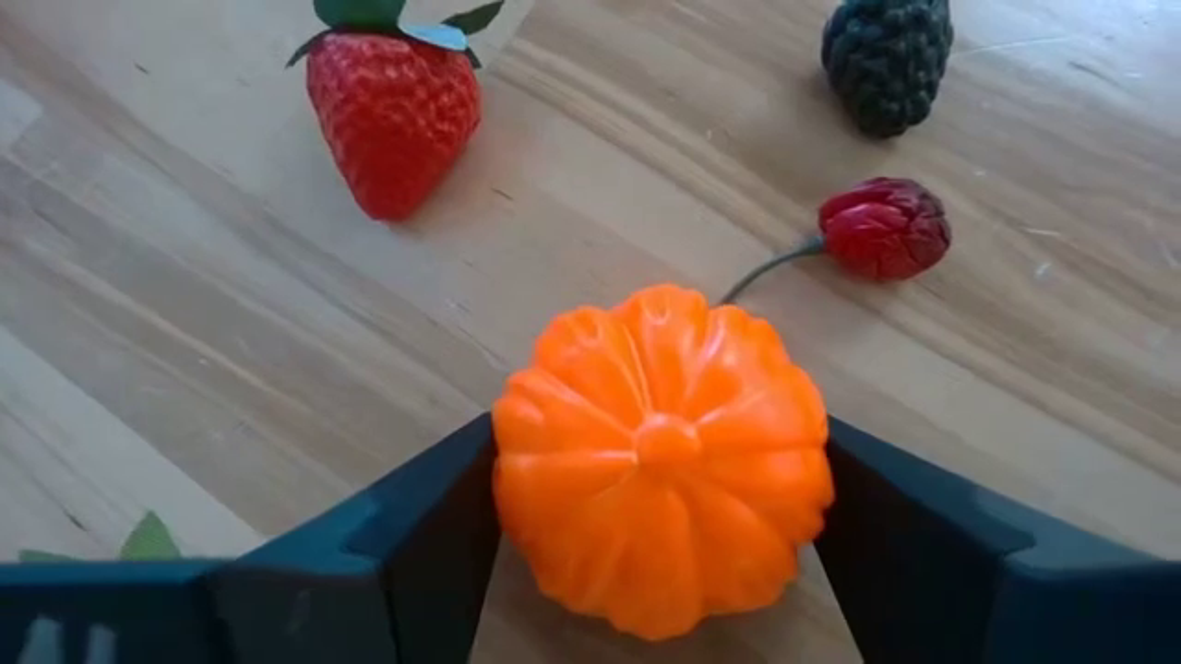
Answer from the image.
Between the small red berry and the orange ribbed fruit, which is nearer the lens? orange ribbed fruit
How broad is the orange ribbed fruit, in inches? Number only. 2.0
